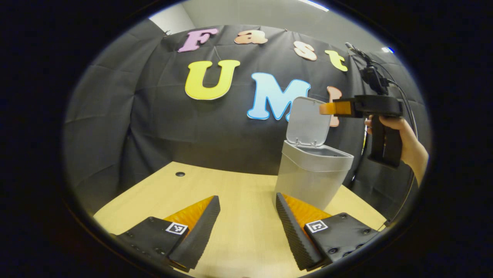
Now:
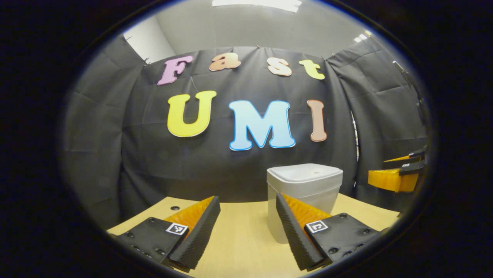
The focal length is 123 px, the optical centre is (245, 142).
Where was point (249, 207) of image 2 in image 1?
[254, 177]
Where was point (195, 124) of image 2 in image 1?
[214, 89]
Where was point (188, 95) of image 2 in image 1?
[211, 62]
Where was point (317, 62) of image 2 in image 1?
[342, 55]
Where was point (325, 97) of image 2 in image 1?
[345, 87]
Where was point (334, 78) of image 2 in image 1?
[356, 73]
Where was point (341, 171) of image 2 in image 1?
[351, 156]
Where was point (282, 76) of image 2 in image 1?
[307, 59]
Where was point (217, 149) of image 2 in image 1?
[234, 115]
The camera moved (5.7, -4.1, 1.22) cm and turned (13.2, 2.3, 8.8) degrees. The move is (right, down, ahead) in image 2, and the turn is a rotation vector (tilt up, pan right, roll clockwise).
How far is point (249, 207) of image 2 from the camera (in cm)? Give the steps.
Match in image 1: (254, 177)
Lens distortion: too large to triangulate
Depth by eye ≈ 64.3 cm
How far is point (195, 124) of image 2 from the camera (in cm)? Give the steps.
Match in image 1: (214, 89)
Lens distortion: too large to triangulate
Depth by eye ≈ 72.3 cm
